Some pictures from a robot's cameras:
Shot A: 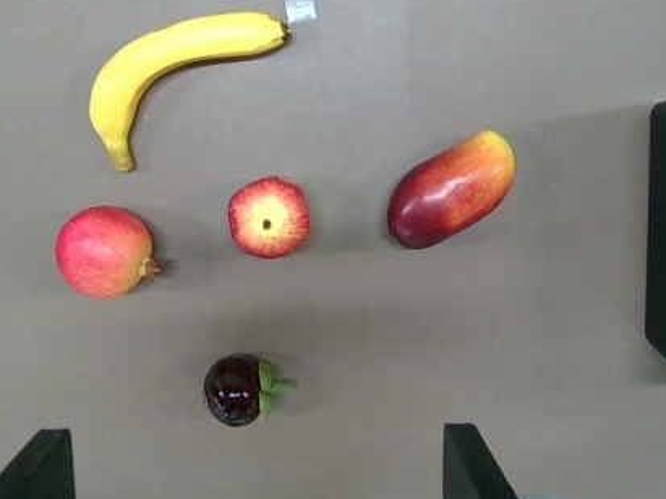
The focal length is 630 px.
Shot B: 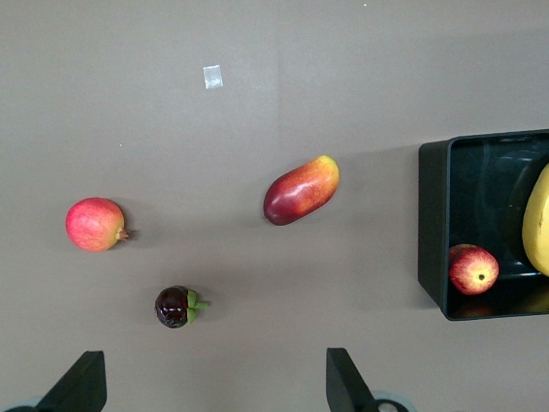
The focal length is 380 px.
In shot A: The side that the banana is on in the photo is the left.
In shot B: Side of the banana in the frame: right.
